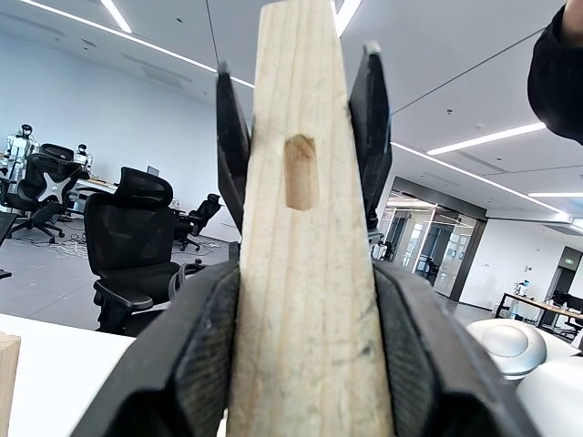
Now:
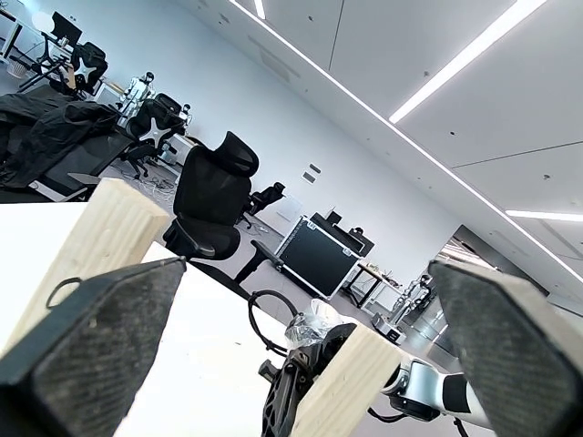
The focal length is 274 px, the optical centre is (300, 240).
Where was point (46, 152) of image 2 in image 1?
out of view
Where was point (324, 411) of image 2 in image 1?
out of view
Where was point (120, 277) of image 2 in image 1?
on the gripper
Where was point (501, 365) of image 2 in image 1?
on the gripper
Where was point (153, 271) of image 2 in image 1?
on the gripper
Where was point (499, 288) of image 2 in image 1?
on the gripper
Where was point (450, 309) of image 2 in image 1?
on the gripper
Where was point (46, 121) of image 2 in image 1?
out of view
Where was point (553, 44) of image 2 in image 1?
out of view
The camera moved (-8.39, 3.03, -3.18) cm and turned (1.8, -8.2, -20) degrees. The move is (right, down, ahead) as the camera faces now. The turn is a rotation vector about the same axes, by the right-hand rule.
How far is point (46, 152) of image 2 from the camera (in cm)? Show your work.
Match in image 1: out of view, so can't triangulate
Depth by eye ≈ 98.4 cm
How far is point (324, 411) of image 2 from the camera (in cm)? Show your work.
Match in image 1: out of view, so can't triangulate
Depth by eye ≈ 18.9 cm
